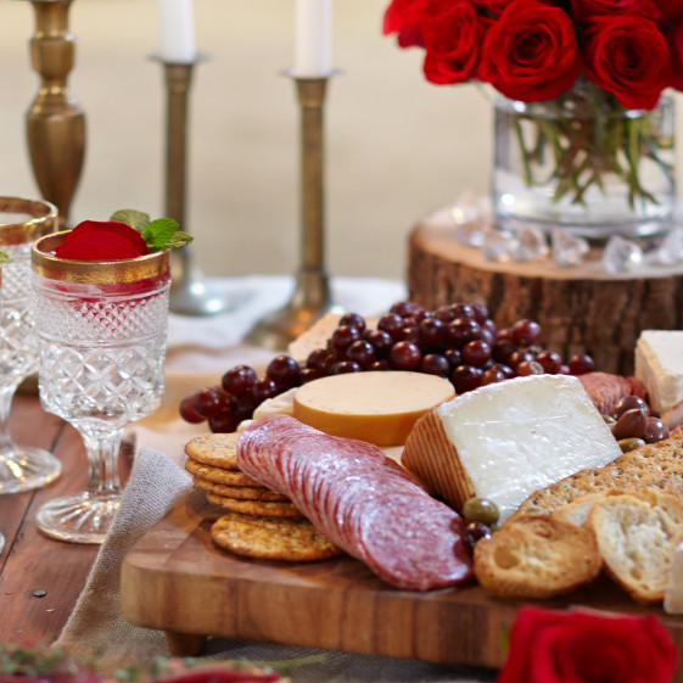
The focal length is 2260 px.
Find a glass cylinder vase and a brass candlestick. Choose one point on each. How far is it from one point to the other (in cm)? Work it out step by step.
Glass cylinder vase: pixel (583, 166), depth ≈ 138.9 cm
Brass candlestick: pixel (312, 231), depth ≈ 148.6 cm
Difference in the image plane ≈ 17.1 cm
Depth difference = 148.6 - 138.9 = 9.7 cm
Straight-line distance = √(difference in the image plane² + depth difference²) = √(17.1² + 9.7²) = 19.7 cm
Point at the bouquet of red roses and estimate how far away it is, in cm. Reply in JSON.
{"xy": [588, 29], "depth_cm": 131.7}
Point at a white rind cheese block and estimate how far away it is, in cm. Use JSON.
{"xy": [508, 441], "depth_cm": 108.5}
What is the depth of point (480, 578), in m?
1.006
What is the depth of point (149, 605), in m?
1.029
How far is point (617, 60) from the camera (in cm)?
130.2
